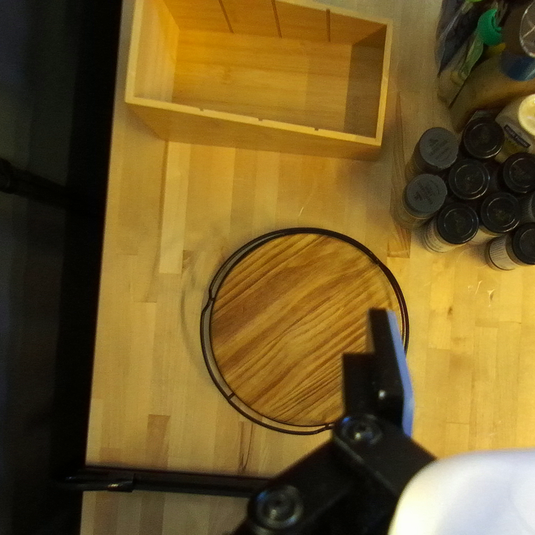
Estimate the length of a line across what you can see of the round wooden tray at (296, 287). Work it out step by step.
Actual size ~ 24.5 cm
Opposite edges: (226, 398), (367, 248)
Size in the image = sqrt((367 - 226)**2 + (398 - 248)**2) = 206 px
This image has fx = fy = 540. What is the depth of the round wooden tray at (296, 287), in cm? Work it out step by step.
Distance from the camera = focal length * actual size / size in the image = 540 * 24.5 / 206 = 64.2 cm
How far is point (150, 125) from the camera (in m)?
0.63
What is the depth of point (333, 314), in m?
0.65
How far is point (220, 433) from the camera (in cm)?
67.0
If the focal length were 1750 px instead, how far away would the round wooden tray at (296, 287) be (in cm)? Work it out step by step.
Distance from the camera = focal length * actual size / size in the image = 1750 * 24.5 / 206 = 208.1 cm
